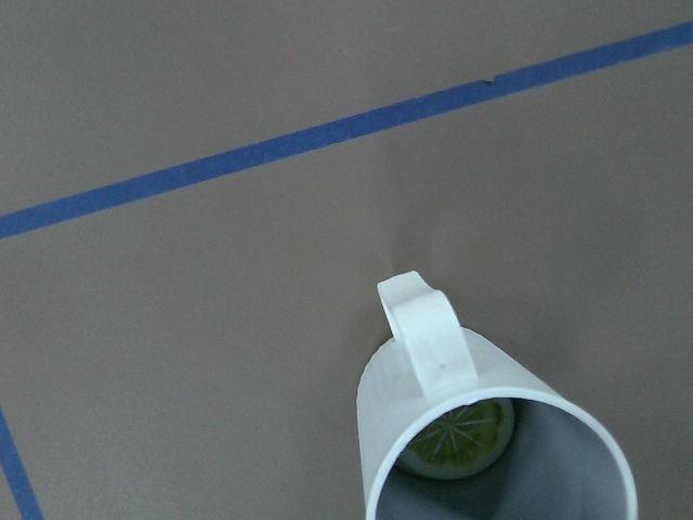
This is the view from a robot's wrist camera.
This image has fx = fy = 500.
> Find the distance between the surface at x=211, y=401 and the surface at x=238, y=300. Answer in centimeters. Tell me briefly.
roughly 5.1 centimeters
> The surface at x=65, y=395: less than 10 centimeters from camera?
No.
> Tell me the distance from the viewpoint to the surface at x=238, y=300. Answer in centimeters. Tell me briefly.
23.8 centimeters or so.
